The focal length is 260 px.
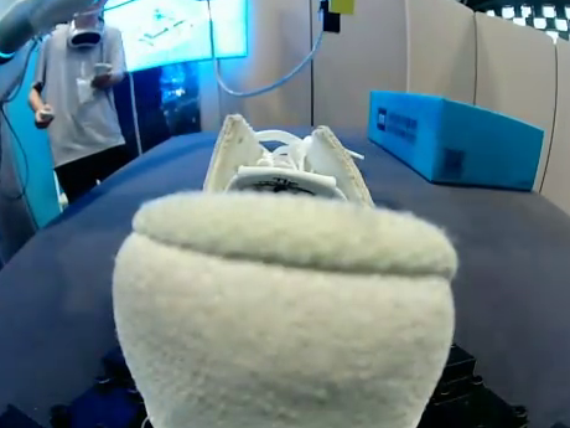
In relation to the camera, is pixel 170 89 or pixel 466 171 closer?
pixel 466 171

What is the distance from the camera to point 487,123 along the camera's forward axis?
0.32 meters

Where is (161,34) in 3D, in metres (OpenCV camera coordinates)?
(-0.849, -1.266, 1.345)

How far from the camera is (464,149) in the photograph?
0.35 meters

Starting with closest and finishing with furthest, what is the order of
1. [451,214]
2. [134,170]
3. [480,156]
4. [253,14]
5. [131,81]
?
1. [451,214]
2. [480,156]
3. [134,170]
4. [131,81]
5. [253,14]

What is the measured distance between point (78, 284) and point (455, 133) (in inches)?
20.61

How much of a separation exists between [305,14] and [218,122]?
107.9 centimetres

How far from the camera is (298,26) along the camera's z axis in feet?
5.06

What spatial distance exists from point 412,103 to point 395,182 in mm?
177

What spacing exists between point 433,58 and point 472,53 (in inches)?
20.04

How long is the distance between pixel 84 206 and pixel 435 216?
529 millimetres

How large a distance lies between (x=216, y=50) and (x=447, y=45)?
1.72 metres

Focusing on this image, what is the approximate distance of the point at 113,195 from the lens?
0.39 m

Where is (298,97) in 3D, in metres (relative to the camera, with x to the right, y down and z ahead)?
(0.091, -0.855, 1.777)

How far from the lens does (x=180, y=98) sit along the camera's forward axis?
75.00 inches

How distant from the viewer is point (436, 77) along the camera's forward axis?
4.969ft

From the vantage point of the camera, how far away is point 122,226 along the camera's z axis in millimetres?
280

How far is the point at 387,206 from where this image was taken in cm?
30.1

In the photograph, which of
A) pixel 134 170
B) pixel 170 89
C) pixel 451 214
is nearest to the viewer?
pixel 451 214

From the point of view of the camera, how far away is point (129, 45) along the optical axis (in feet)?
4.27

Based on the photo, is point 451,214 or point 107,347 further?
point 451,214

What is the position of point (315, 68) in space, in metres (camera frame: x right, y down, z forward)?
(0.209, -1.043, 1.657)

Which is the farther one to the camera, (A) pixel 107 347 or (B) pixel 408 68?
(B) pixel 408 68
